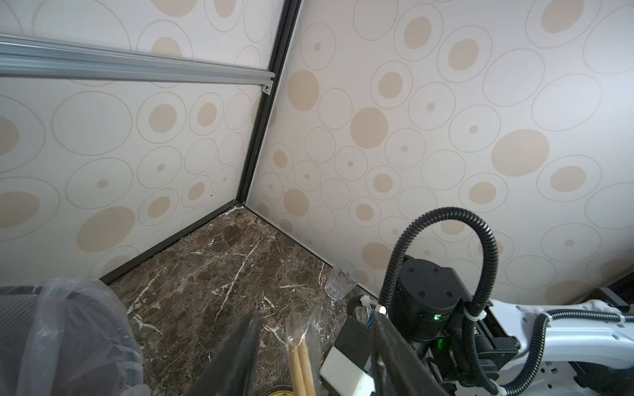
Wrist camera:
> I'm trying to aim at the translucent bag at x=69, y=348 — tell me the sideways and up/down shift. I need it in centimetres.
left by 25.6 centimetres, down by 14.8 centimetres
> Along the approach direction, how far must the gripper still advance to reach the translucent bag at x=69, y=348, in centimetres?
7.7 centimetres
